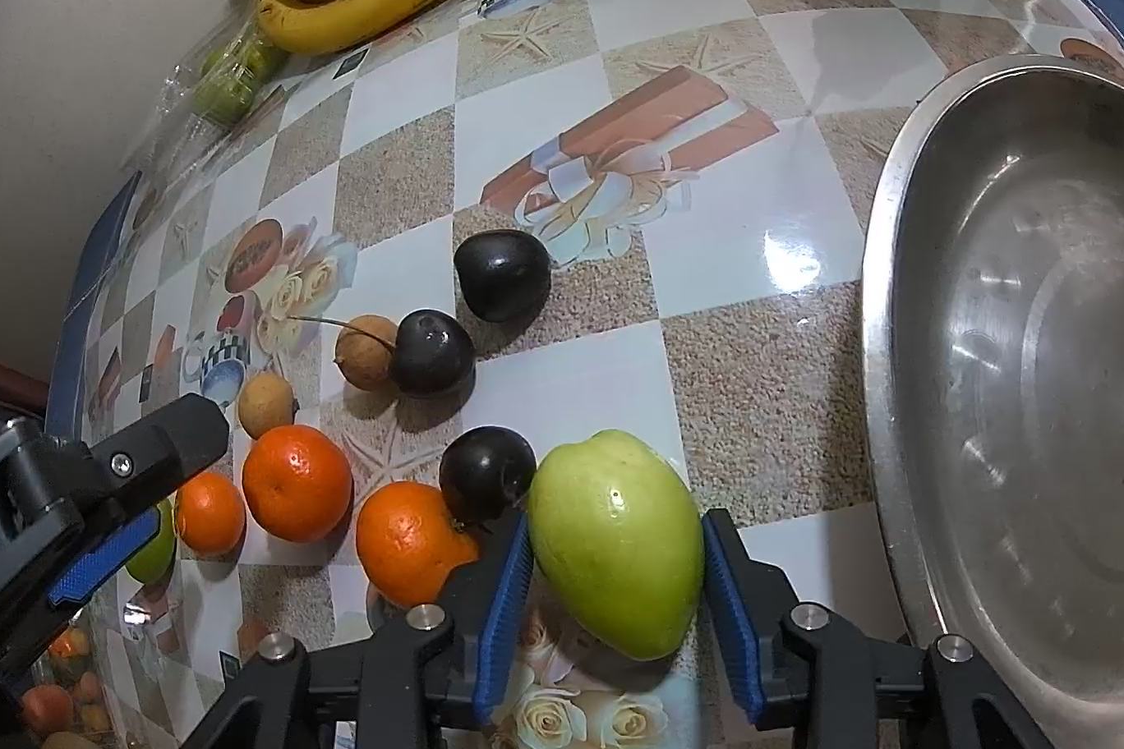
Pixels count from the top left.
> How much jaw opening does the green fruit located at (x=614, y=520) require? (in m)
0.036
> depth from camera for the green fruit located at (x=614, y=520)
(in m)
0.100
